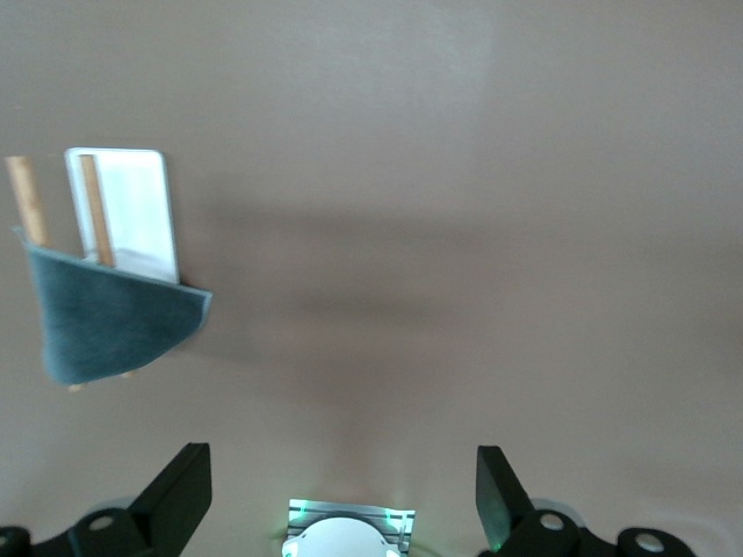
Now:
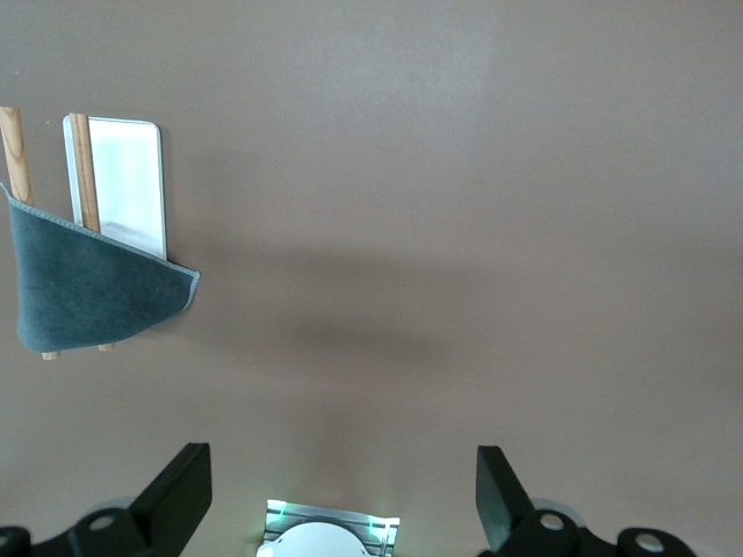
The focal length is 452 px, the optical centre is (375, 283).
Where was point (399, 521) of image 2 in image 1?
[415, 512]
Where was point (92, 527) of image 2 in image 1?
on the gripper
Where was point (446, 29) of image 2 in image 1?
[442, 44]
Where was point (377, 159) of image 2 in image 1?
[379, 175]
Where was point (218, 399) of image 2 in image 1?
[237, 409]
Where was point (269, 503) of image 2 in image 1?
[291, 501]
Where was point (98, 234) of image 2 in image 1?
[112, 270]
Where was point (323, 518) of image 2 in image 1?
[342, 512]
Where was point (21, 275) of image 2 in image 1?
[44, 314]
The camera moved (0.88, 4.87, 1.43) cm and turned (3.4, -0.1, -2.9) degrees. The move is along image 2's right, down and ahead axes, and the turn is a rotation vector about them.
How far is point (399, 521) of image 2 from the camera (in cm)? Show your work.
Same point in image 1: (415, 512)
Lens distortion: small
Without the rotation = (415, 512) rotated by (-3.4, 0.1, 2.9) degrees = (404, 549)
Shift in y = 549 - 521 = 28 px
Pixels from centre = 549 - 283 = 266 px
Depth = (focal length · move down - pixels from centre · move ahead) / shift = (452 · 4.87 - 266 · 1.43) / 28 = (2201.24 - 380.38) / 28 = 1820.86 / 28 = 65.0 cm
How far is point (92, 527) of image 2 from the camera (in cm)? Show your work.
Same point in image 1: it moves with the camera, so can't triangulate
Depth ≈ 10.1 cm
